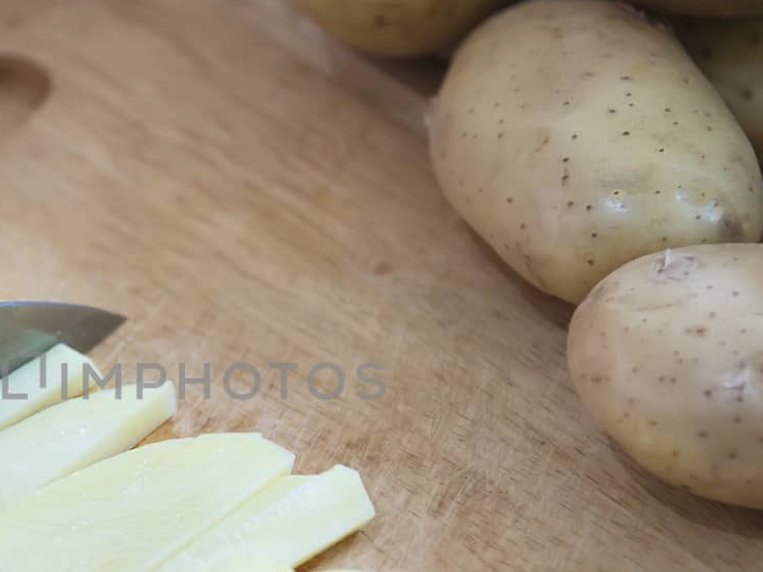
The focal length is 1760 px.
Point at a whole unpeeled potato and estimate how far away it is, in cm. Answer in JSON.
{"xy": [589, 144], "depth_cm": 39.8}
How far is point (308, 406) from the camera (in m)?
0.409
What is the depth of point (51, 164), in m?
0.468
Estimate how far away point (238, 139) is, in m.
0.475
